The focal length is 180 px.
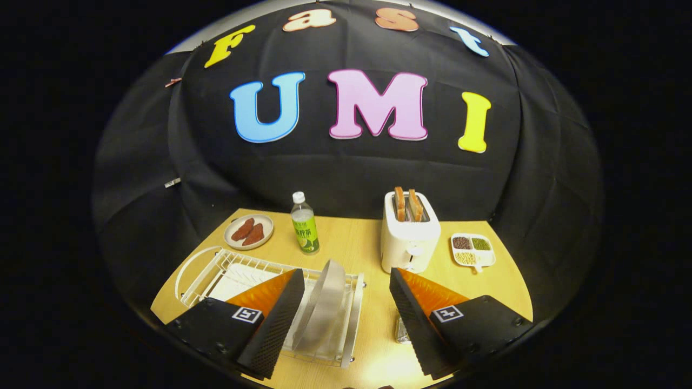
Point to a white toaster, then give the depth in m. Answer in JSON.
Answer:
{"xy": [407, 235], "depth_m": 0.336}

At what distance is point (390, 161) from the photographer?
1.958ft

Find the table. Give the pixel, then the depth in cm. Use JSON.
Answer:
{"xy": [356, 238], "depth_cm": 54.5}

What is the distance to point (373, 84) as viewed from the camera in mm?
446

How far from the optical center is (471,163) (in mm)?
591

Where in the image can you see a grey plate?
[323, 306]

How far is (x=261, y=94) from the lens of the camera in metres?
0.453

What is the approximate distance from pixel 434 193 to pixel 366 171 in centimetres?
30.1

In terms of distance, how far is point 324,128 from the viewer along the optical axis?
0.535m

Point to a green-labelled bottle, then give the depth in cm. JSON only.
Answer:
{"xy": [304, 224], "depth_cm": 41.8}

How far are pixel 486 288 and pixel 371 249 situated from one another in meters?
0.373

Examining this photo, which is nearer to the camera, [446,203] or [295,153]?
[295,153]

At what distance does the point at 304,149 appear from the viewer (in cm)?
57.8

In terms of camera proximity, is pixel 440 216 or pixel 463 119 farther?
pixel 440 216

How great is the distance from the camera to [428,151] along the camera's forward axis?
1.879ft

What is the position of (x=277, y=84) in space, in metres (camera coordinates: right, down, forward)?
(-0.254, -0.464, 0.437)

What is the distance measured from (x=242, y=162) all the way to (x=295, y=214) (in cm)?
42.4

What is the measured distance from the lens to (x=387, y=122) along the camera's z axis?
1.705 feet

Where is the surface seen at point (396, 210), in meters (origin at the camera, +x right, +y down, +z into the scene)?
(0.107, 0.025, 0.412)

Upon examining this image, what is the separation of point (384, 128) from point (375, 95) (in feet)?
0.450

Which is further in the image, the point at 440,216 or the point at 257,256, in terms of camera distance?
the point at 440,216

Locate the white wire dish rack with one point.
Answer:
[216, 270]
